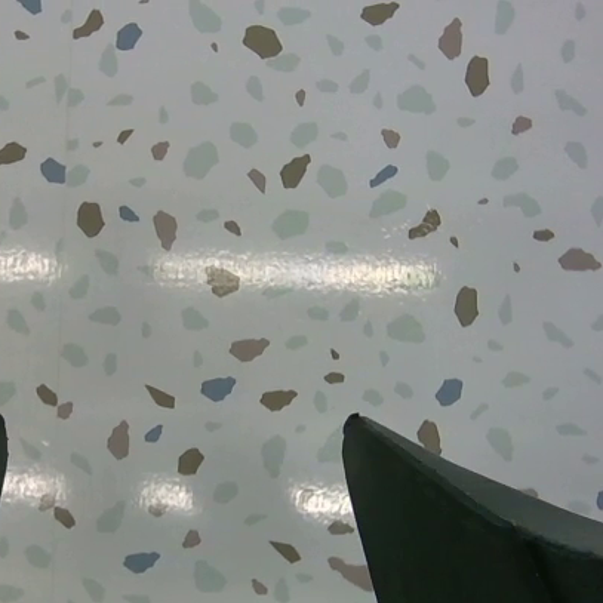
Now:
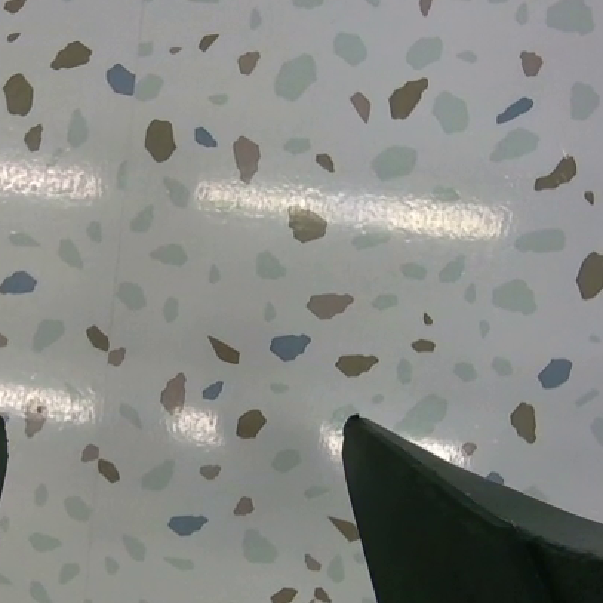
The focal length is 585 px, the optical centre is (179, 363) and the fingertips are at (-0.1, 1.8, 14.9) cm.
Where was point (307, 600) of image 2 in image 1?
out of view
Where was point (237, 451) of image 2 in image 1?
[180, 487]
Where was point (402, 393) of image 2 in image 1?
[321, 421]
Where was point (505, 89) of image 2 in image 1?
[374, 159]
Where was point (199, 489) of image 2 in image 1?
[149, 527]
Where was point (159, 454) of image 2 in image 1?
[110, 497]
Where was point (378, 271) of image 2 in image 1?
[288, 316]
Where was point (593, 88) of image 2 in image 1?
[442, 154]
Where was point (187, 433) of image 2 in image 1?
[134, 475]
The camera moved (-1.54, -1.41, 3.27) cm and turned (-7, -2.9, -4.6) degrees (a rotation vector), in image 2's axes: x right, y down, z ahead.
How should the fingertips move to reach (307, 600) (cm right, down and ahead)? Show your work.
In image 1: out of view, so can't triangulate
Depth by eye: about 29.2 cm
Right of the camera: about 6.4 cm
Down from the camera: about 12.0 cm
Offset = (right, down, depth) - fingertips = (6.4, 12.0, 29.2) - (-0.1, 1.8, 14.9) = (6.5, 10.2, 14.3) cm
Is that point where the fingertips would close? no
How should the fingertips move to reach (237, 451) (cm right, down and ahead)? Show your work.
In image 1: (180, 487)
Lens distortion: small
Corrected for the turn = (180, 487) rotated by (7, 2.9, 4.6) degrees = (202, 415)
Parallax in y = 415 - 451 = -36 px
Pixels from centre = 415 - 363 = 52 px
Depth = (focal length * move down - pixels from centre * move ahead) / parallax = (585 * (-1.41) - 52 * 3.27) / (-36) = (-824.85 - 170.04) / (-36) = -994.89 / (-36) = 27.6 cm
Right of the camera = (x - centre x) * depth / focal length = (237 - 179) * 27.6 / 585 = 2.7 cm
Down from the camera = (y - centre y) * depth / focal length = (451 - 363) * 27.6 / 585 = 4.2 cm
Offset = (right, down, depth) - fingertips = (2.7, 4.2, 27.6) - (-0.1, 1.8, 14.9) = (2.8, 2.4, 12.7) cm
Is that point where the fingertips would close? no
